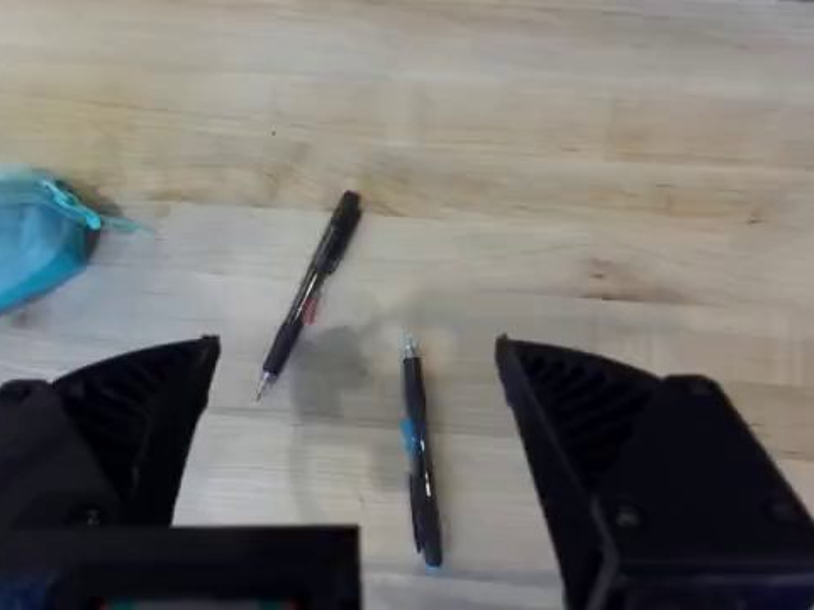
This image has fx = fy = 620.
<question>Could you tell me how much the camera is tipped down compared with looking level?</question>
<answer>85°</answer>
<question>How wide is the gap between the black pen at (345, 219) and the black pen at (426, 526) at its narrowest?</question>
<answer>6.0 cm</answer>
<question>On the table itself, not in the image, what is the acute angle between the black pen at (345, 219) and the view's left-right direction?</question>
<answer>64°</answer>
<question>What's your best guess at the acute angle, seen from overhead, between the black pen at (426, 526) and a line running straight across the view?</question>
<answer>83°</answer>
